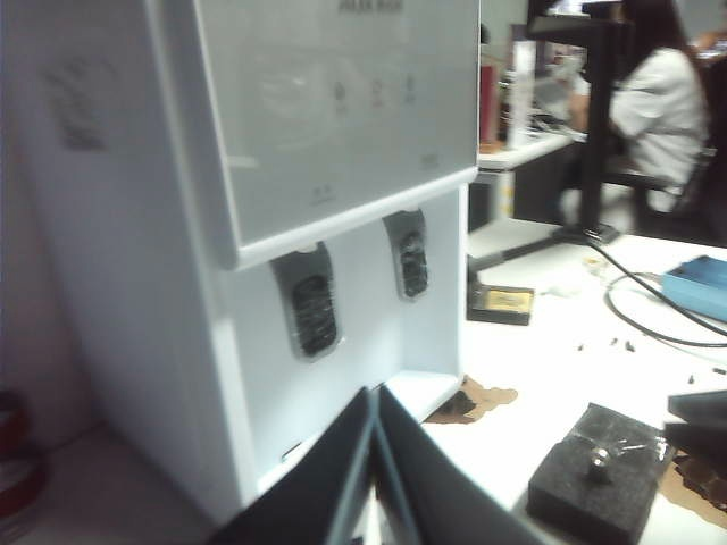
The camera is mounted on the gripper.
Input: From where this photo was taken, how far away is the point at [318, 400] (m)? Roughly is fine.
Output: That's 0.42 meters.
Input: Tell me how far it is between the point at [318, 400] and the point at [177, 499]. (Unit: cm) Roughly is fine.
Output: I get 14 centimeters.
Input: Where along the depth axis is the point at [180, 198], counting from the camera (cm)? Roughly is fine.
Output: Roughly 26 centimeters from the viewpoint.
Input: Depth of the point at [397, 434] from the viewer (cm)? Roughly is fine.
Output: Roughly 8 centimeters.
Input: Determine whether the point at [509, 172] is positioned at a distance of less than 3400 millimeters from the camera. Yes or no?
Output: yes
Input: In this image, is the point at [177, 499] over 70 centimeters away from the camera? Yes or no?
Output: no
